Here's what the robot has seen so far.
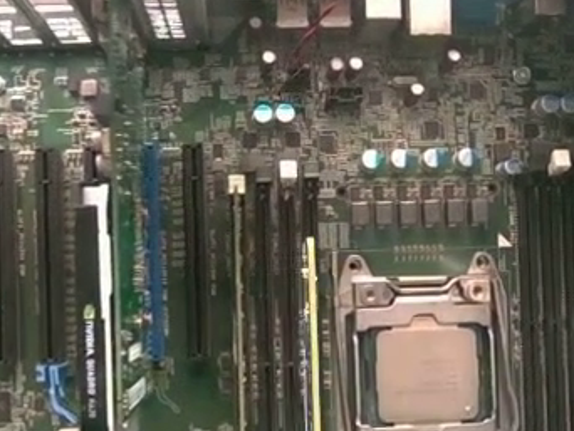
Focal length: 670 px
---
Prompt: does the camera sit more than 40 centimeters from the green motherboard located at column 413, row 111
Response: No

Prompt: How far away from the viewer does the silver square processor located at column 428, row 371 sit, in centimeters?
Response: ~27.8 centimeters

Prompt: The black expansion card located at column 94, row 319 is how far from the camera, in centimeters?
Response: ~21.2 centimeters

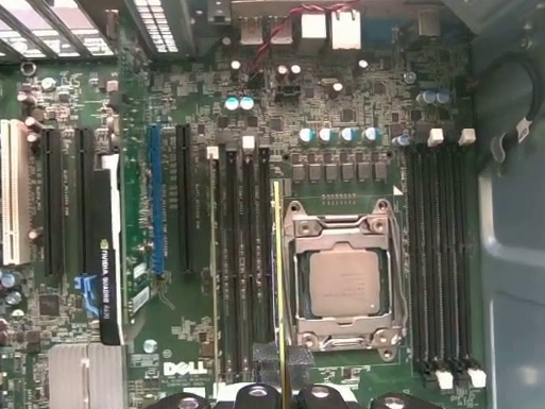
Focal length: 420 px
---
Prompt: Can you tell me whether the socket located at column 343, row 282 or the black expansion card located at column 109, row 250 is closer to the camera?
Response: The black expansion card

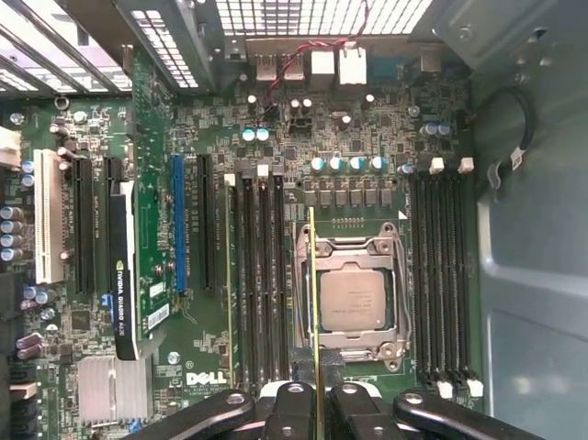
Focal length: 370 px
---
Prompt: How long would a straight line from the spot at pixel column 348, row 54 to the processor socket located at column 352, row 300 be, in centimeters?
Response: ~15.8 centimeters

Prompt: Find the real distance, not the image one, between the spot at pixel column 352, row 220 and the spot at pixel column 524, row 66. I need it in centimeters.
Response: ~13.2 centimeters

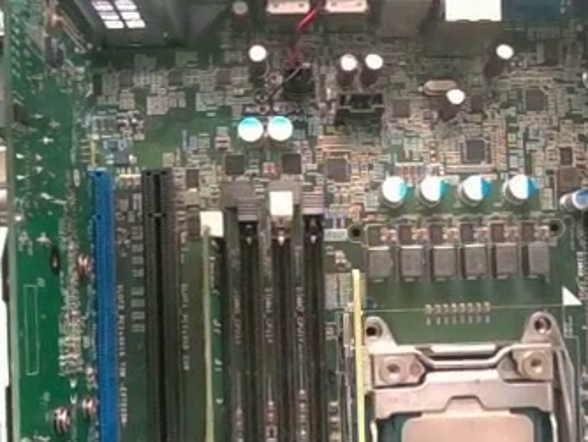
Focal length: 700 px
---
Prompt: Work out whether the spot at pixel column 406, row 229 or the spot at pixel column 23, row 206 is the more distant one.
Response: The spot at pixel column 406, row 229

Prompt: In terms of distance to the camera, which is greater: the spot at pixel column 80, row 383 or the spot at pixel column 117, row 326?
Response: The spot at pixel column 117, row 326

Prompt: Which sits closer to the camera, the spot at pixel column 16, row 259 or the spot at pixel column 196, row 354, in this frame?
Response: The spot at pixel column 16, row 259

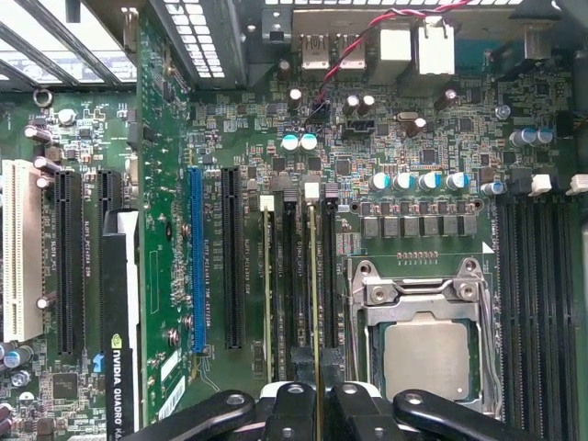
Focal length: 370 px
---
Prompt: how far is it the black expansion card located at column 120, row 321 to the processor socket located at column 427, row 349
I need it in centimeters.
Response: ~14.4 centimeters

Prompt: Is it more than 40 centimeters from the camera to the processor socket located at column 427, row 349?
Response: No

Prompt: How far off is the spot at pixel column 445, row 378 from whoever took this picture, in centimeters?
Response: ~18.3 centimeters

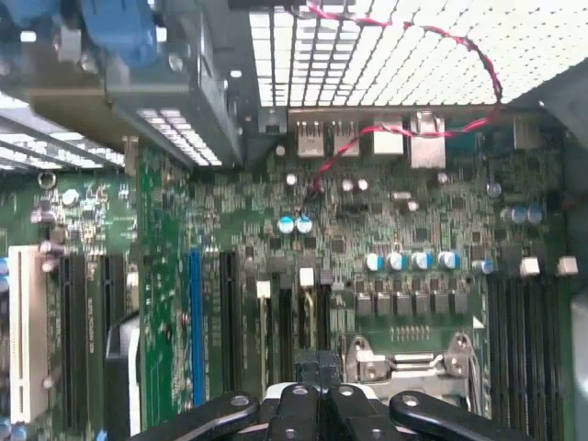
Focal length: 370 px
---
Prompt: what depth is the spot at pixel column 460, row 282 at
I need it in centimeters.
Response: ~19.8 centimeters

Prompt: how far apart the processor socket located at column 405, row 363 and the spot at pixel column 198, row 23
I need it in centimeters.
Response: ~18.1 centimeters

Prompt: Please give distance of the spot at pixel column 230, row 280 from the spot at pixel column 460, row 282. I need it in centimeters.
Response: ~12.4 centimeters

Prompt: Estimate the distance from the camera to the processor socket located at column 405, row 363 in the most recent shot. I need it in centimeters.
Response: ~19.3 centimeters

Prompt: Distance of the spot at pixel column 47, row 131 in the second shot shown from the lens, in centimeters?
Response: ~24.6 centimeters

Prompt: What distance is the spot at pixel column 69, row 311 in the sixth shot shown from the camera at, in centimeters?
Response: ~18.4 centimeters

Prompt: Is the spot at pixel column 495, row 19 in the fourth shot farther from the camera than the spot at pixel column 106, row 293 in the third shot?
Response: No

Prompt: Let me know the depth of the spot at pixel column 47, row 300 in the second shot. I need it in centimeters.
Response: ~25.2 centimeters

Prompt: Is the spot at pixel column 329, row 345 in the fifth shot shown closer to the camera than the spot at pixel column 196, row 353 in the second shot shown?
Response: Yes

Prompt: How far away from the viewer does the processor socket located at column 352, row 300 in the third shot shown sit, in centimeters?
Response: ~24.3 centimeters

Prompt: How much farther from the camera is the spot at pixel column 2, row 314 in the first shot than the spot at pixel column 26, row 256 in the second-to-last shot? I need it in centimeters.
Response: 9.8 centimeters

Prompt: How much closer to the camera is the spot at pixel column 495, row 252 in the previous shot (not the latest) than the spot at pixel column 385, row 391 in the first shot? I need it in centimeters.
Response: 8.3 centimeters

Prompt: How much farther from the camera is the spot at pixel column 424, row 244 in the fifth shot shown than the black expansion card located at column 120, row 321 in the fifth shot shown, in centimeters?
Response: ~7.5 centimeters

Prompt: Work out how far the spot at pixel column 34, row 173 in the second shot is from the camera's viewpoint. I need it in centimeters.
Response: ~25.3 centimeters

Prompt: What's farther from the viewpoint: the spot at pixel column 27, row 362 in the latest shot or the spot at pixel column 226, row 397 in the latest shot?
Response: The spot at pixel column 27, row 362 in the latest shot

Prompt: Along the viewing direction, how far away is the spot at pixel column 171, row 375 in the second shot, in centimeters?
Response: ~25.9 centimeters

